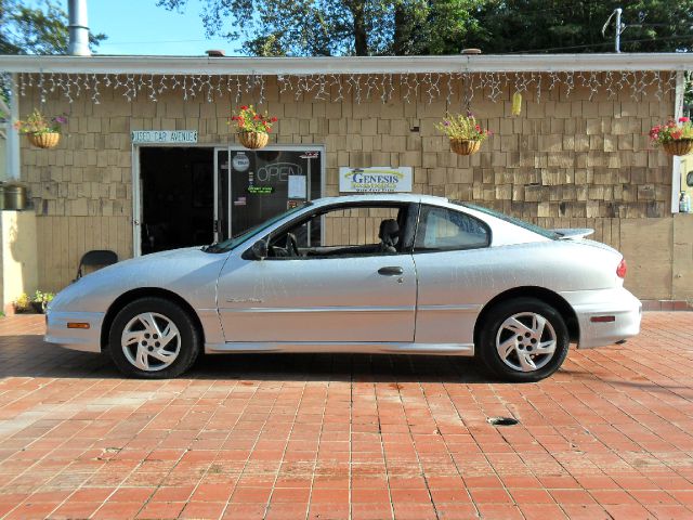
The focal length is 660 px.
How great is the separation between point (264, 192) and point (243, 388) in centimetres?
478

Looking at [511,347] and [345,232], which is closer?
[511,347]

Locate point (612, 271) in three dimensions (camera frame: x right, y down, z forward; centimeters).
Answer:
(234, 10, 578)

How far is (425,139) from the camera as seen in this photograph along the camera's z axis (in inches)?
385

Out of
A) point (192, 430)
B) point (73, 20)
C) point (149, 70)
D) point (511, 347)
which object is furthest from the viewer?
point (73, 20)

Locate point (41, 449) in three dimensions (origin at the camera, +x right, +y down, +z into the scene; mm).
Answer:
(-1992, 1235, 4281)

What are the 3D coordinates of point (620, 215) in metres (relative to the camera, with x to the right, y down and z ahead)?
(4.07, -0.67, 9.73)

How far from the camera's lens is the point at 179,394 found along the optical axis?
5.43 metres

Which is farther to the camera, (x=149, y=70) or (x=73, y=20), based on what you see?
(x=73, y=20)

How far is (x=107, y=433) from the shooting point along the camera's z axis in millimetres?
4555

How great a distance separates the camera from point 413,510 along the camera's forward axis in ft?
11.3

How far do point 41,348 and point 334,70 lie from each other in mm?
5169

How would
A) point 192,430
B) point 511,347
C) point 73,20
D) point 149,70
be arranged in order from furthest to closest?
point 73,20 → point 149,70 → point 511,347 → point 192,430

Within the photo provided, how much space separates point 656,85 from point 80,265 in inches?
350

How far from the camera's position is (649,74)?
9.49m

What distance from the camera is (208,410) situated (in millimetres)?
5055

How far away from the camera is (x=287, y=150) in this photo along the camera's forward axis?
986 cm

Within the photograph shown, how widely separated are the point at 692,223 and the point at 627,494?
726 cm

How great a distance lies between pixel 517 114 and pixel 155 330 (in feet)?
20.8

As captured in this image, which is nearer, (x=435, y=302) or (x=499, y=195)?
(x=435, y=302)

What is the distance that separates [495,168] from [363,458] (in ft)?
21.5

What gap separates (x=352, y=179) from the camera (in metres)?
9.79

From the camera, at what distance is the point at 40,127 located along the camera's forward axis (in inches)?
363
